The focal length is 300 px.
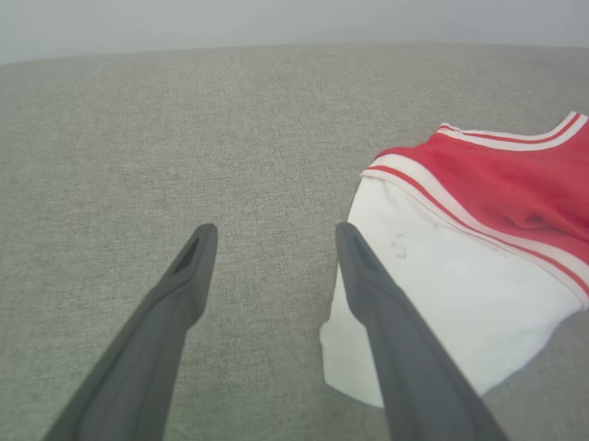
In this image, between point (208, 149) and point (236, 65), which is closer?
point (208, 149)

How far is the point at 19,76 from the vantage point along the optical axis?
10.53 inches

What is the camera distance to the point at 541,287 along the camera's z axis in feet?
0.482

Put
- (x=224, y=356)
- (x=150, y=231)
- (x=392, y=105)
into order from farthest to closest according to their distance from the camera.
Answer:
(x=392, y=105)
(x=150, y=231)
(x=224, y=356)

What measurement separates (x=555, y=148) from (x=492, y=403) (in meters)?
0.199

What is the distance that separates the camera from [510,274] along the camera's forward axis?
0.151 metres

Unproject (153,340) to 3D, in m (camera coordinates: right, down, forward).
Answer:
(-0.031, 0.026, 0.065)

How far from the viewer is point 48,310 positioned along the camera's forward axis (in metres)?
0.142

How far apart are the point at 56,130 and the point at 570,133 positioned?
0.410m

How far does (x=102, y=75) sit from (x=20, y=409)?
277 millimetres

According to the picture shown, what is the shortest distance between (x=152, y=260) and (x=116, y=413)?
11.7 cm

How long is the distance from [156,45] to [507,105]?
1.637ft

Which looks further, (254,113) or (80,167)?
(254,113)

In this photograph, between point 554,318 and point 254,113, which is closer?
point 554,318

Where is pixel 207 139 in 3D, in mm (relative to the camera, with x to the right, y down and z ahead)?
(-64, -60, 216)

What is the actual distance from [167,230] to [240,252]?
45 mm

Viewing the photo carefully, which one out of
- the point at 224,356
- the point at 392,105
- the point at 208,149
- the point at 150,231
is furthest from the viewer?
the point at 392,105

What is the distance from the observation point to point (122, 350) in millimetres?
61

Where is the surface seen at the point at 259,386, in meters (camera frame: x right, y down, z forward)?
(-0.016, 0.074, 0.133)

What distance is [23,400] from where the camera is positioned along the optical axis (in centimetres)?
12.2

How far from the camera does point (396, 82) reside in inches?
11.13

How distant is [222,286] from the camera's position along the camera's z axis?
0.155 meters

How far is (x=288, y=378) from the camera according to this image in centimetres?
13.6
